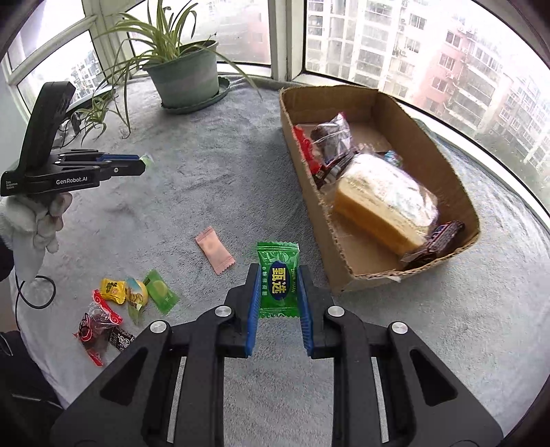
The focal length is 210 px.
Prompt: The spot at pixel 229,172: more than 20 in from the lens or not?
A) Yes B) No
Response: B

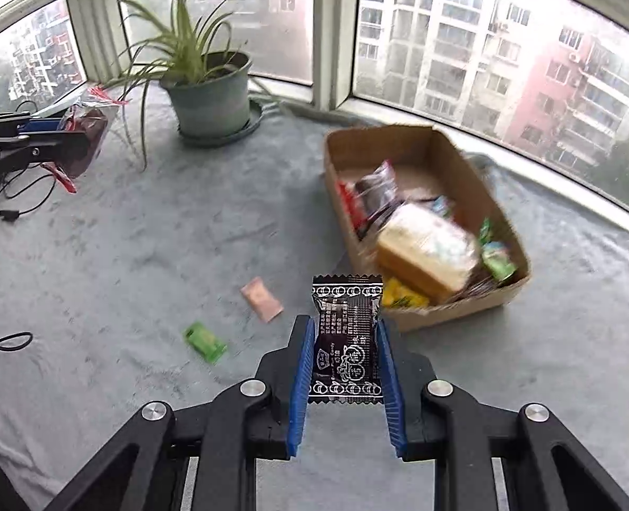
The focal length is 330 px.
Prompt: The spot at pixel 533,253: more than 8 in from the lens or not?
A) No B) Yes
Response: B

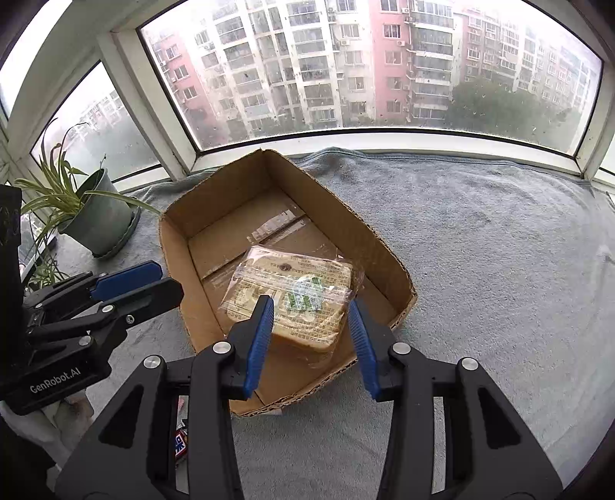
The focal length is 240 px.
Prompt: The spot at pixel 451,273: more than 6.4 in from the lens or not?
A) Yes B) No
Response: A

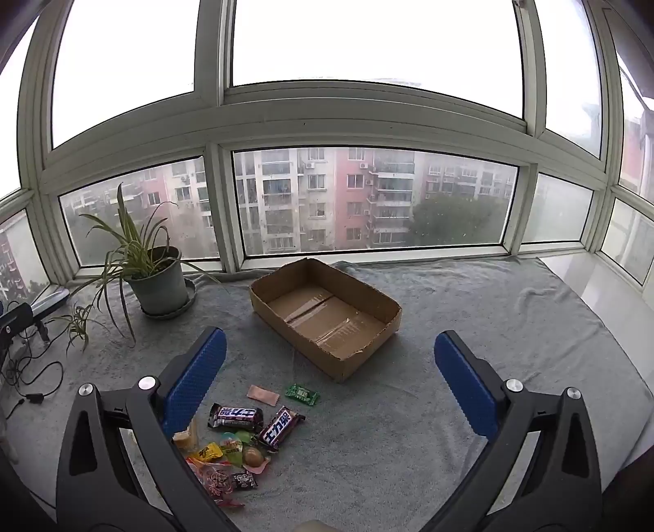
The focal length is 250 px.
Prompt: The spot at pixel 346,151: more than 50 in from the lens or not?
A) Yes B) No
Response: B

